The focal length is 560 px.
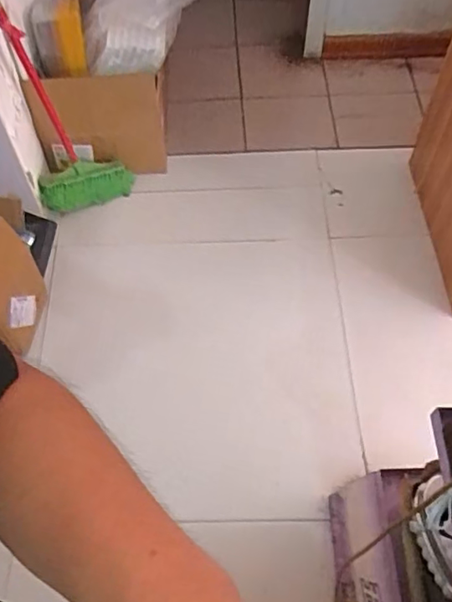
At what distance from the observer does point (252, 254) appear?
1.608m

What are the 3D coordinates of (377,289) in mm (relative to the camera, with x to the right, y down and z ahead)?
(414, -26, 1576)

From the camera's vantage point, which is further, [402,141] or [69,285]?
[402,141]

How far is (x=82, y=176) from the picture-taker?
5.037 feet

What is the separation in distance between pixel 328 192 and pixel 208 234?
1.212 ft

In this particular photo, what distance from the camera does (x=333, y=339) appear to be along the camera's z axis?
56.73 inches

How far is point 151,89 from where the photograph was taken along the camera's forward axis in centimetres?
142.0

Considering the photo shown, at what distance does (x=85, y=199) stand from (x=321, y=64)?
0.829m

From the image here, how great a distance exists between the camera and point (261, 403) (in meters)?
1.421

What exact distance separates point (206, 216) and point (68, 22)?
1.915ft

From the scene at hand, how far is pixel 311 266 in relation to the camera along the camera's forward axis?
157.4cm

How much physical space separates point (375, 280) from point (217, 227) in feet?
1.526

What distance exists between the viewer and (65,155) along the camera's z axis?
152.9 centimetres

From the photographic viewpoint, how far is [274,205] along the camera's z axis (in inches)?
65.42

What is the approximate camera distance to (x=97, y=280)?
5.181ft

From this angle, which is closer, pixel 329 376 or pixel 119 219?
pixel 329 376

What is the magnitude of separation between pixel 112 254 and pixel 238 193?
1.328 feet

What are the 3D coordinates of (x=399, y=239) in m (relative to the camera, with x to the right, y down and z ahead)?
(0.469, -0.160, 1.576)

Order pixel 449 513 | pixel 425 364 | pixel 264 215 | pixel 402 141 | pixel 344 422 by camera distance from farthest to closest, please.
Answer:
pixel 402 141 > pixel 264 215 > pixel 425 364 > pixel 344 422 > pixel 449 513

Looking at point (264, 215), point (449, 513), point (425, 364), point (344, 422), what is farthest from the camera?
point (264, 215)

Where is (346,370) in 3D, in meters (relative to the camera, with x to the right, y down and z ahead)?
(0.295, 0.176, 1.396)

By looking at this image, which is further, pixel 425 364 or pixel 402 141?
pixel 402 141

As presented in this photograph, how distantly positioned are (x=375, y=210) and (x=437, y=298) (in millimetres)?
306
